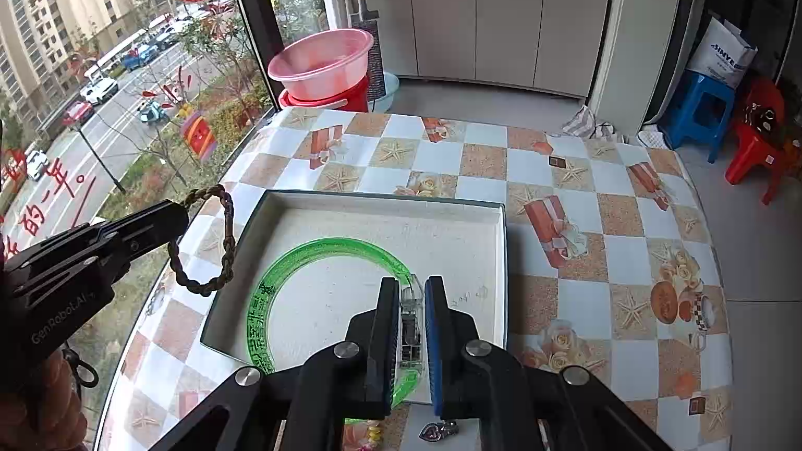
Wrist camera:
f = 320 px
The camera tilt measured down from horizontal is 54 deg.
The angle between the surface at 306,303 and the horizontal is 1 deg.
